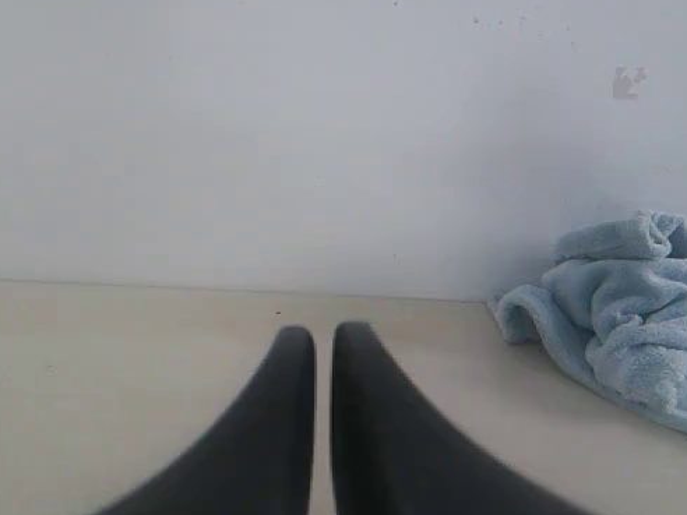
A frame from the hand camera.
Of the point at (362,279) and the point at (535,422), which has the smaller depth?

The point at (535,422)

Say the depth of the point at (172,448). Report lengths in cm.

Approximately 47.0 cm

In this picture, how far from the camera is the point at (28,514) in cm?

Approximately 40.6 cm

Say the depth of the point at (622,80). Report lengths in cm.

Approximately 65.2 cm

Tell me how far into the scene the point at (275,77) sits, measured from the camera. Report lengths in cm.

Approximately 63.0 cm

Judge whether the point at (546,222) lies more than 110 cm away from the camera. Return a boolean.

False

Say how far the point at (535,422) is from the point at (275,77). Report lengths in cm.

Approximately 37.0 cm

